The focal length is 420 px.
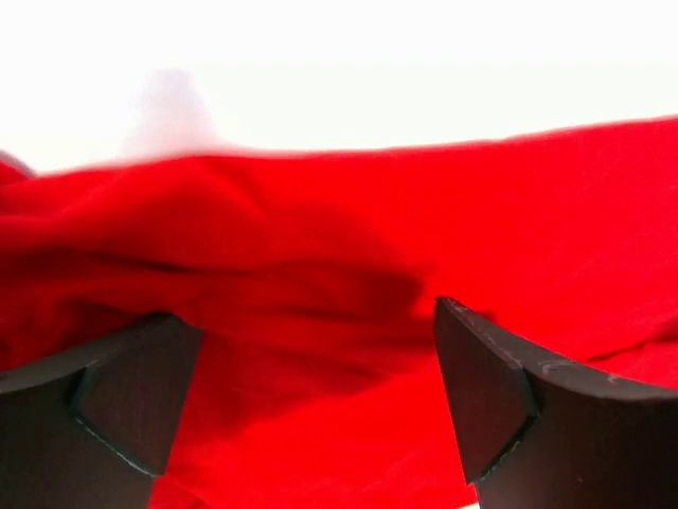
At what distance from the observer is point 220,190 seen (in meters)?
0.12

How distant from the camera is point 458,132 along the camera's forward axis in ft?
0.47

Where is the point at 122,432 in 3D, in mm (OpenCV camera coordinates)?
(-48, 40, 94)

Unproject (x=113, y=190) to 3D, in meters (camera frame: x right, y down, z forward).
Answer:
(-0.061, -0.019, 0.115)

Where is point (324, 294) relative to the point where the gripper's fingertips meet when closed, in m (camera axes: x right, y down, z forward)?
(0.003, -0.004, -0.001)

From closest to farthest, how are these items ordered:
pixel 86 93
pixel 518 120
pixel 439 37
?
pixel 86 93 < pixel 439 37 < pixel 518 120

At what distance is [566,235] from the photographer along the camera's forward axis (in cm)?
16.5

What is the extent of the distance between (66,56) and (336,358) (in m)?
0.13

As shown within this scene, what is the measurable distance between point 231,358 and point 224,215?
0.189 feet

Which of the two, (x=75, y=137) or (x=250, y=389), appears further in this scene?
(x=250, y=389)

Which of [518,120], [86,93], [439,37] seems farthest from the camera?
[518,120]

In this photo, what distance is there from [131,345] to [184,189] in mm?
45

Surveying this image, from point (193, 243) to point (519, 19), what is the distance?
12.6 cm

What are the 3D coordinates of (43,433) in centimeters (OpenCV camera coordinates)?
(-4.9, 2.9, 6.9)

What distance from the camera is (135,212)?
11.8 centimetres

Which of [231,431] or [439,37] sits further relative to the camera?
[231,431]

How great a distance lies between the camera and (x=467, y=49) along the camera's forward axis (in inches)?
5.21

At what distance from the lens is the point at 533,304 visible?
0.18m

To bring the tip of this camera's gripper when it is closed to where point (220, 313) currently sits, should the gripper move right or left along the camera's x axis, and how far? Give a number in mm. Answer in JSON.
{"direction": "left", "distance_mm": 32}

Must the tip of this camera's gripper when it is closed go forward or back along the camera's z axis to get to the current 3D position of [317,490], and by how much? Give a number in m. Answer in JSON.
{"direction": "forward", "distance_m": 0.036}

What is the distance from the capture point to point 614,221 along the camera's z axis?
169 millimetres

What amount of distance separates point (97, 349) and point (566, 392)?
0.09 meters

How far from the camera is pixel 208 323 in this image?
5.53 inches

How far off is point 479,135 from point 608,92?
0.06m

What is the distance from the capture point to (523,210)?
0.508 feet

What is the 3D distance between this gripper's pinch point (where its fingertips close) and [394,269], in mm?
31

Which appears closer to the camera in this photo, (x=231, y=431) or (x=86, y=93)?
(x=86, y=93)
